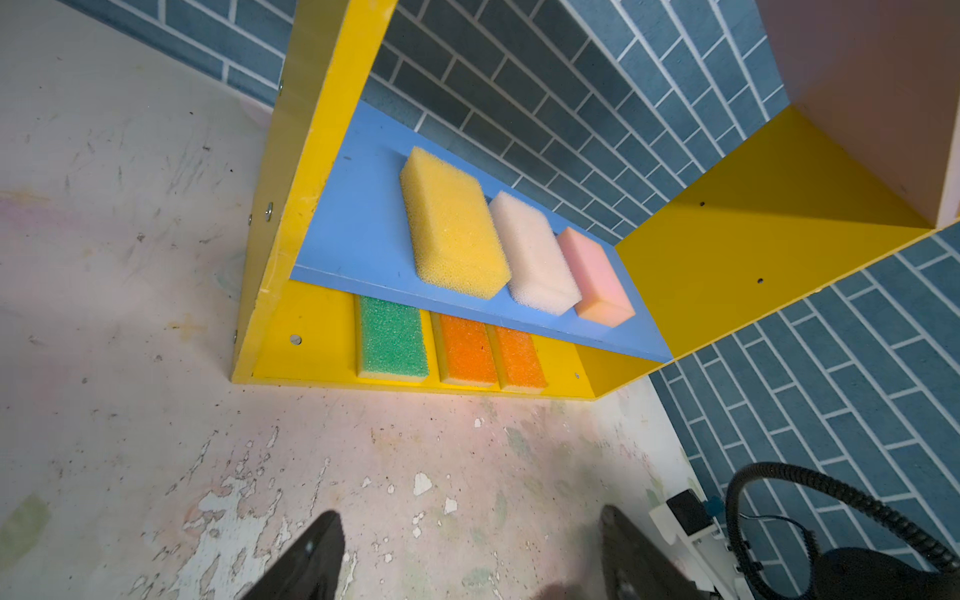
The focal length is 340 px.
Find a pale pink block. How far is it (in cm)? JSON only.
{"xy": [605, 307], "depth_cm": 35.3}
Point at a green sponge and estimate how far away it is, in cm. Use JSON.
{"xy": [391, 353], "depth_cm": 33.1}
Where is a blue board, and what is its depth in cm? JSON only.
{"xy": [355, 257], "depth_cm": 20.9}
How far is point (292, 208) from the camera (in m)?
0.153
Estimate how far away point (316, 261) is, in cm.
19.0
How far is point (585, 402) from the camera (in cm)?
55.6
